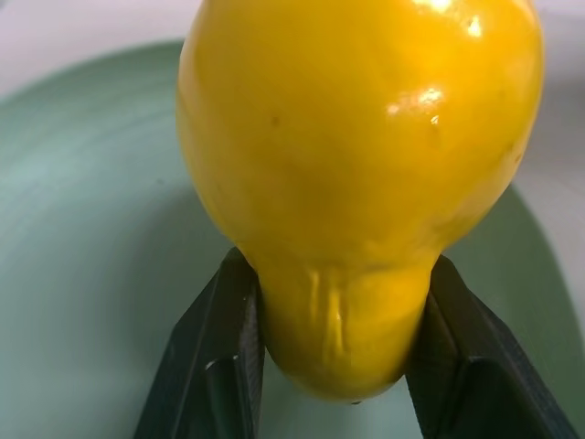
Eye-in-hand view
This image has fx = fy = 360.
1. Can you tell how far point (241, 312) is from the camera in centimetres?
6.3
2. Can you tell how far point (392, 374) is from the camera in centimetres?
7.1
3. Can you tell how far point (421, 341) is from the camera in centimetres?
7.1
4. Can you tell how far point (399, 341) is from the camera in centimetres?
6.8
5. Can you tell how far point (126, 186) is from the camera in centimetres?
12.6
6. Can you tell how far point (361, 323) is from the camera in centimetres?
6.4
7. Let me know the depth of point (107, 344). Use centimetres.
10.3
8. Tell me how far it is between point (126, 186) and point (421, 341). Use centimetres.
10.7
